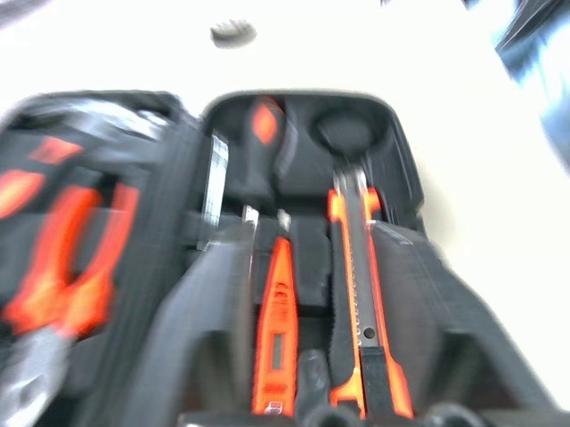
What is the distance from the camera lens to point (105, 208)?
0.216 m

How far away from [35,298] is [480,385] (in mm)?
196

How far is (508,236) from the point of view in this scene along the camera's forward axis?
222 mm

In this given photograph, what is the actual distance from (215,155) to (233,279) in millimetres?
176

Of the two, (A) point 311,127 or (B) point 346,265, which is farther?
(A) point 311,127

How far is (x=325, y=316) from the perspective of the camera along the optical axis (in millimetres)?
185

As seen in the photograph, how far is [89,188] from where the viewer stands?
0.713 feet

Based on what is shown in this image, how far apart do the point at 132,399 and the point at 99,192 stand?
0.186 metres

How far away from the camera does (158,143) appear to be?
0.240 metres

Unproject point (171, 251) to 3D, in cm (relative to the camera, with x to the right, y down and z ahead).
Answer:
(-6.1, 2.0, 18.9)

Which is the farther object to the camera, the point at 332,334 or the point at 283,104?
the point at 283,104

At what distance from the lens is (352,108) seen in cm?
26.1

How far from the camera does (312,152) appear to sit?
233 millimetres

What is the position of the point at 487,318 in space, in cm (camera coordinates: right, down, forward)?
(4.1, 2.1, 7.0)

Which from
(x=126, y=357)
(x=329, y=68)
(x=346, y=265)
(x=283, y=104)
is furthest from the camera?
(x=329, y=68)

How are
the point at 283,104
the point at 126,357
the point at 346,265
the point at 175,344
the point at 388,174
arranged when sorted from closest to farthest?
1. the point at 175,344
2. the point at 126,357
3. the point at 346,265
4. the point at 388,174
5. the point at 283,104

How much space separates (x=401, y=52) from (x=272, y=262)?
10.63 inches

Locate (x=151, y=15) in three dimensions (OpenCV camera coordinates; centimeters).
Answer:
(-15.2, -22.9, 39.8)

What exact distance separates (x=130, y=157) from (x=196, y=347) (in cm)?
19.1

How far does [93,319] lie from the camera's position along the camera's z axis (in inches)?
6.69

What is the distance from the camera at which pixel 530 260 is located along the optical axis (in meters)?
0.212

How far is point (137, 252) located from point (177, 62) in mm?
231

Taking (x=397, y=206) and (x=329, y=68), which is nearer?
(x=397, y=206)
